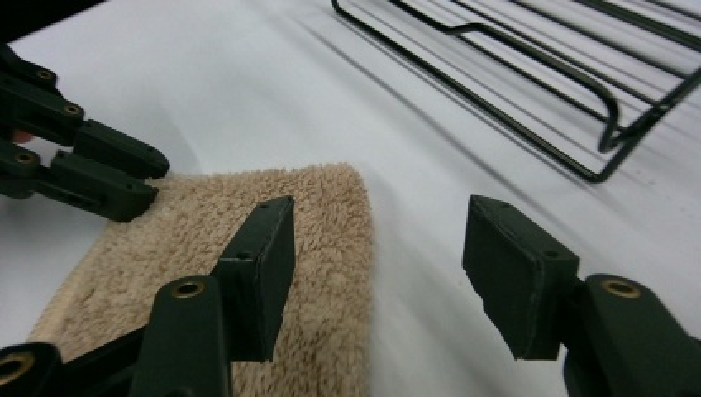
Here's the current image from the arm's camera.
1. closest to cam between the point at <187, 105> and the point at <367, 164>?
1. the point at <187, 105>
2. the point at <367, 164>
2
2. How far from the camera would you say the point at <536, 75> is?
1. 66.6 centimetres
2. 19.4 centimetres
3. 35.9 centimetres
4. 123.4 centimetres
2
3. i need the depth for the point at <204, 215>
1. 16.8 centimetres
2. 41.1 centimetres
3. 26.2 centimetres
1
